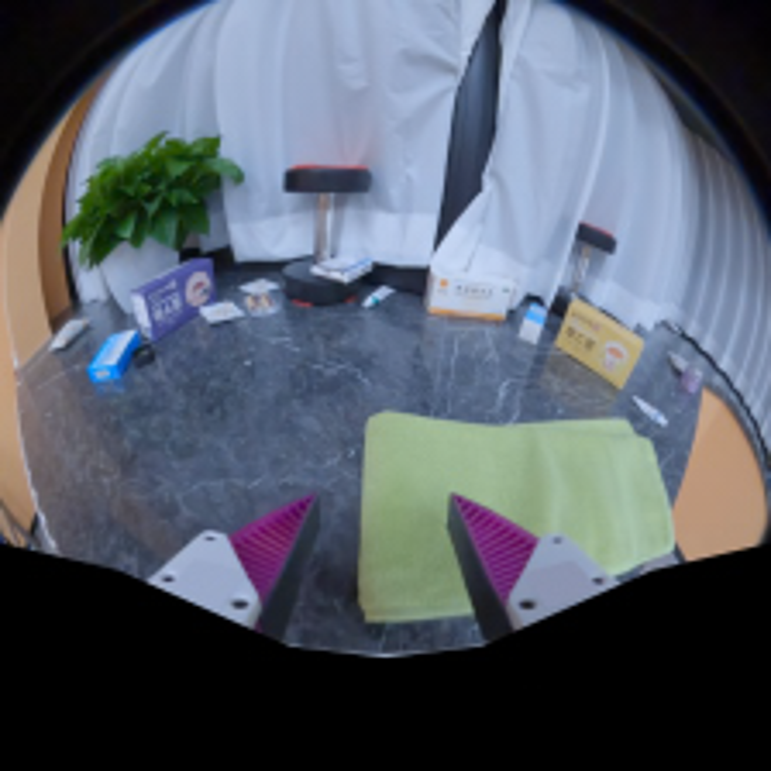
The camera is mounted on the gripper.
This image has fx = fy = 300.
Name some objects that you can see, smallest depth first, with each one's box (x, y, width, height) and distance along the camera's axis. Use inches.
green towel: [358, 413, 317, 210]; 9.7 in
purple box: [131, 258, 86, 83]; 15.7 in
yellow box: [554, 299, 90, 90]; 17.2 in
white packet: [200, 303, 44, 21]; 19.4 in
small white blue box: [520, 303, 27, 41]; 20.0 in
black stool: [282, 165, 90, 141]; 20.3 in
black stool: [551, 224, 65, 93]; 21.0 in
white and orange box: [427, 268, 89, 52]; 21.4 in
white packet: [241, 279, 38, 17]; 23.3 in

